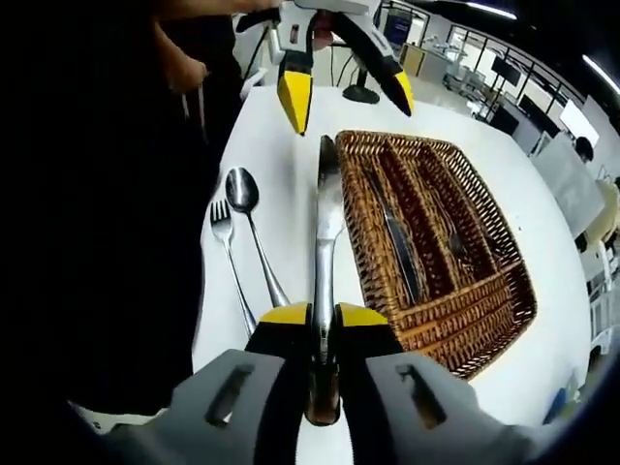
From where the camera is, is pixel <417, 362> the more distant one compared to pixel <235, 124>?
a. No
b. Yes
a.
Which one is more distant from the lens: pixel <311, 282> or pixel <233, 199>?
a. pixel <233, 199>
b. pixel <311, 282>
a.
What is the direct line distance between pixel <377, 196> and pixel <311, 282>?
a. 15.0 centimetres
b. 7.7 centimetres
a.
farther from camera: pixel <459, 198> or pixel <495, 193>?
a. pixel <495, 193>
b. pixel <459, 198>
a.
Tell me how far it is between pixel <233, 199> and pixel <417, 362>.
a. 121.5 centimetres
b. 25.2 centimetres
c. 42.5 centimetres
d. 71.9 centimetres
b.
